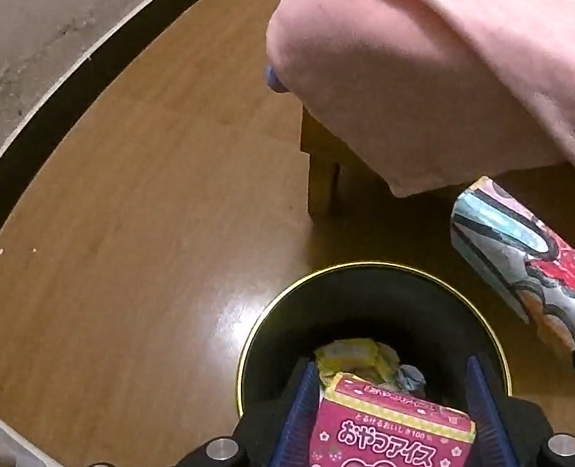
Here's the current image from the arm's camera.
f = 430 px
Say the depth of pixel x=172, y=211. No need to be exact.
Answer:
71cm.
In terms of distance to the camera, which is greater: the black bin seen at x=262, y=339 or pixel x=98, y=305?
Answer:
Pixel x=98, y=305.
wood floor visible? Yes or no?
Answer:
Yes.
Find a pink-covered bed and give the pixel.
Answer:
x=561, y=40
